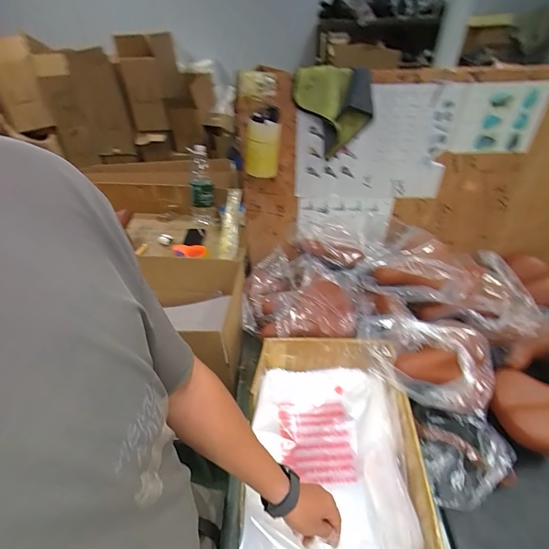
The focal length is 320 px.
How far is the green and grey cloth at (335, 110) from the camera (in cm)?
81.4
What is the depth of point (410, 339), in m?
0.624
